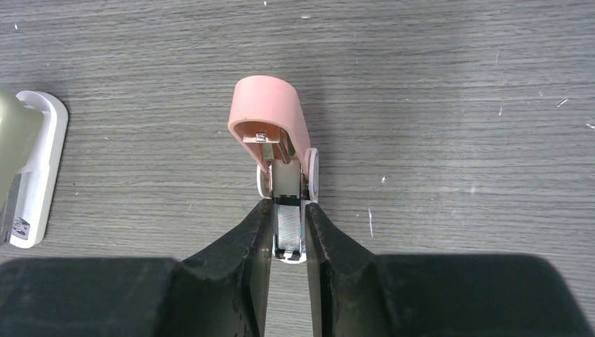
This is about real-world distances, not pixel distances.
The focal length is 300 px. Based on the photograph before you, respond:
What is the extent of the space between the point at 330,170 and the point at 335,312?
11.2 cm

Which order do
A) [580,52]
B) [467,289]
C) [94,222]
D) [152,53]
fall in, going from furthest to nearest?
[94,222] → [152,53] → [580,52] → [467,289]

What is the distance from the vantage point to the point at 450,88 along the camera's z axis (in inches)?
5.70

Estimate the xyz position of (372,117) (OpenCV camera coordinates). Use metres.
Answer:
(0.040, -0.028, 0.154)

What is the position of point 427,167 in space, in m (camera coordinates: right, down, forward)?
(0.068, -0.003, 0.154)

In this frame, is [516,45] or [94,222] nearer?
[516,45]

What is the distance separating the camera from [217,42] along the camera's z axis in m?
0.159

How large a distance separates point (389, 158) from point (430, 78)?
4.3 centimetres

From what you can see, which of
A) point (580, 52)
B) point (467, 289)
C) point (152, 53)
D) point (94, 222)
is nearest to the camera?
point (467, 289)

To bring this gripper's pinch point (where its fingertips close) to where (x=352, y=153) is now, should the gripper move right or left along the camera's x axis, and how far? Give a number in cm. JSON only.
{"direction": "right", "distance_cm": 3.4}

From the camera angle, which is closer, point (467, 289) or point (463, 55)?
point (467, 289)

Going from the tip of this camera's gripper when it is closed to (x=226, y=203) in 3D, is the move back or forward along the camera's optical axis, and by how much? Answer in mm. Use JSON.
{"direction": "forward", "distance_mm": 28}

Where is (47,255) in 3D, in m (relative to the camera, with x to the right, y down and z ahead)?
(-0.173, 0.058, 0.210)

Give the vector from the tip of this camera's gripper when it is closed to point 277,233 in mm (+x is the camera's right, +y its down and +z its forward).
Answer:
(-5, 12, 2)

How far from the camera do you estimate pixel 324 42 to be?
150 mm

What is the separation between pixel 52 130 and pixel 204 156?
0.092m

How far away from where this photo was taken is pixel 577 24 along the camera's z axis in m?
0.131

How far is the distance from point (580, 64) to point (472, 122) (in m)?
0.049

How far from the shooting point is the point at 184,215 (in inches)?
7.26

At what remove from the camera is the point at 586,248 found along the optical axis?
14.9 centimetres

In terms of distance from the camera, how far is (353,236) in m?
0.168

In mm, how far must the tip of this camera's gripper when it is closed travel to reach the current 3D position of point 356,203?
40

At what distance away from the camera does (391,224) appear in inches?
6.43

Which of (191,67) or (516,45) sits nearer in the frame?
(516,45)

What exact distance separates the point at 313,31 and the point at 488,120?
9.6 cm

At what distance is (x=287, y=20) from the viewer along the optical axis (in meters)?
0.151

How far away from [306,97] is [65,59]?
0.146 metres
